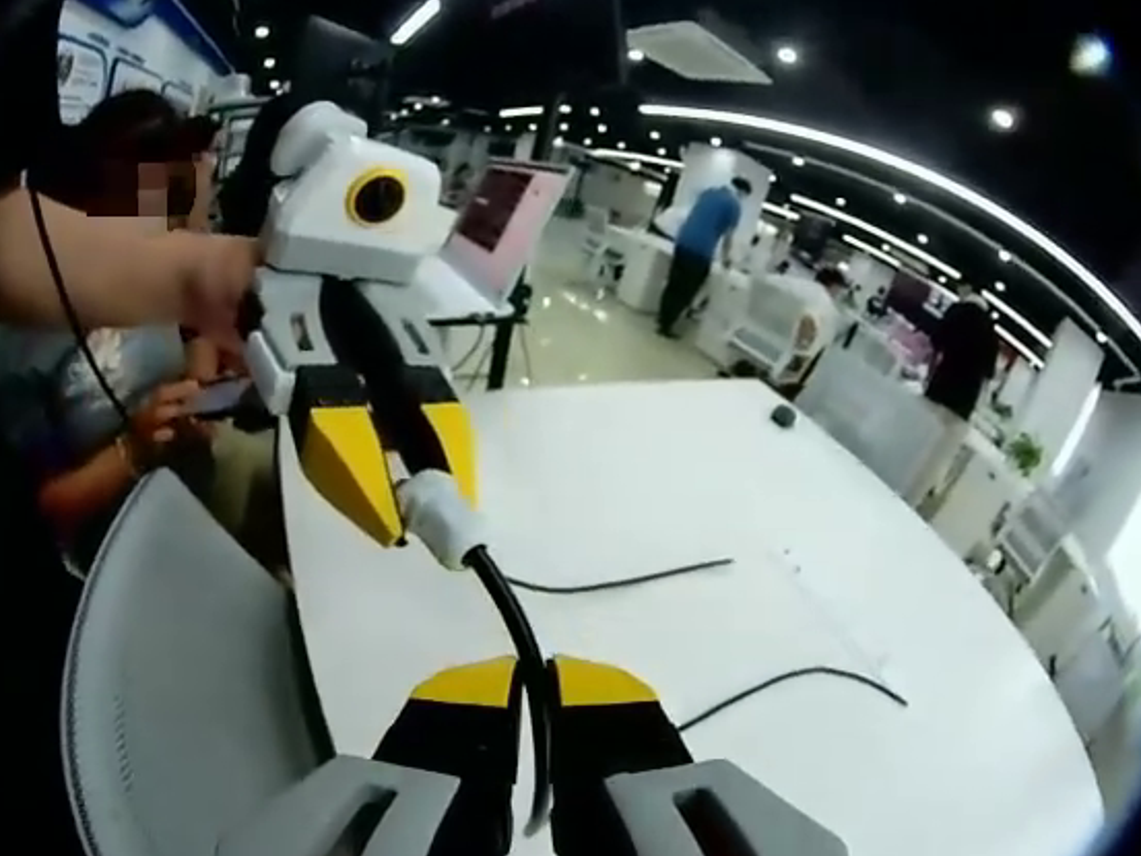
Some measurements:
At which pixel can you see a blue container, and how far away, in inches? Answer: no blue container visible
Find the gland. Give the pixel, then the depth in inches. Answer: (x=428, y=512), 4.9 inches
